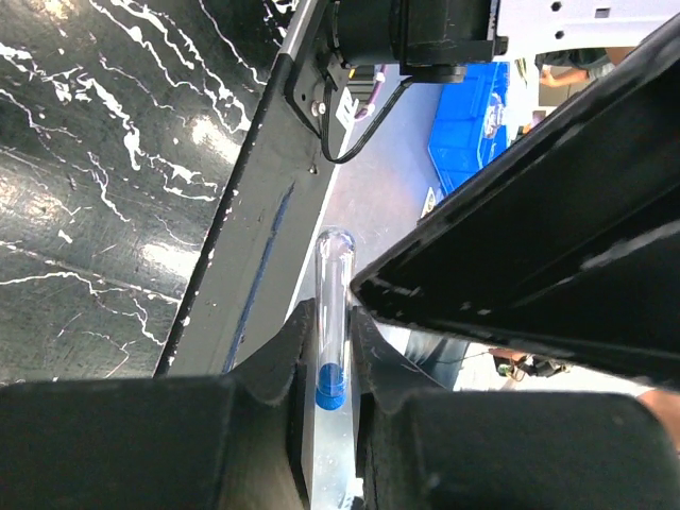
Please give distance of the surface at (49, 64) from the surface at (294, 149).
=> 19.9 cm
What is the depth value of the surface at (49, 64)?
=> 18.7 cm
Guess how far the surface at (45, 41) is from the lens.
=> 18.4 cm
